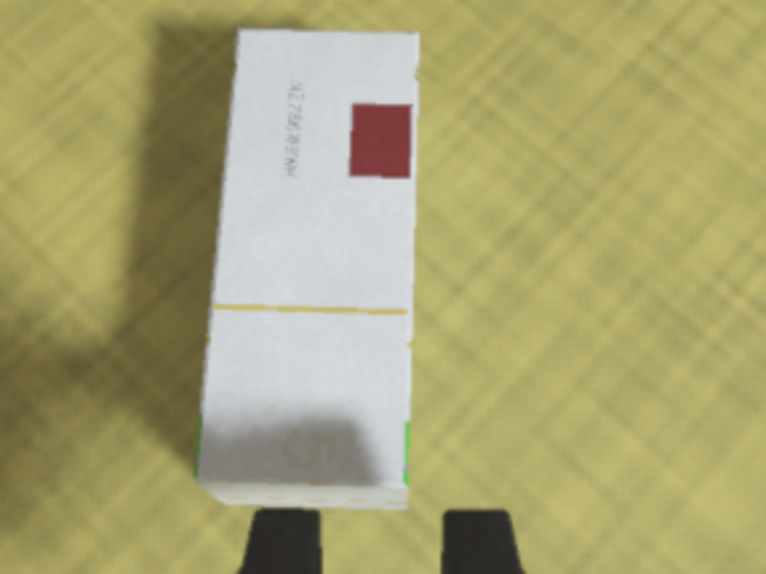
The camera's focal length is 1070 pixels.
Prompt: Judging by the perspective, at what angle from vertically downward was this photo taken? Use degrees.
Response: About 17 degrees

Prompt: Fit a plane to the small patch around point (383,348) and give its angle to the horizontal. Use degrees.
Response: About 0 degrees

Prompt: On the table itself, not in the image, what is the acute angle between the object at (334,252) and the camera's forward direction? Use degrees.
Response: About 4 degrees

